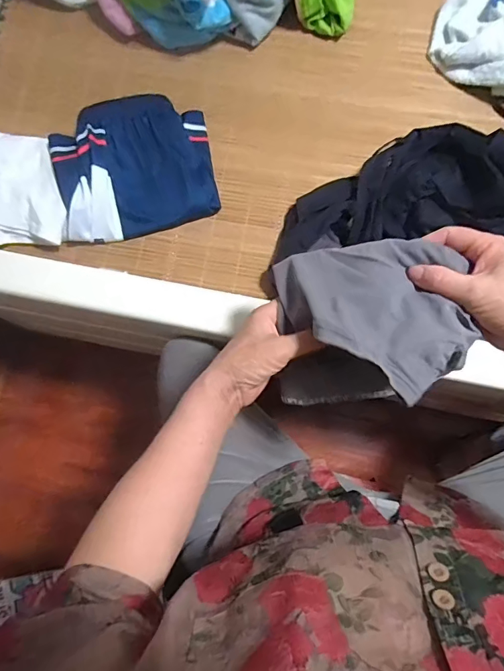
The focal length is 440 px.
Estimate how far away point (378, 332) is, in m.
0.349
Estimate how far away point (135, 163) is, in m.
0.638
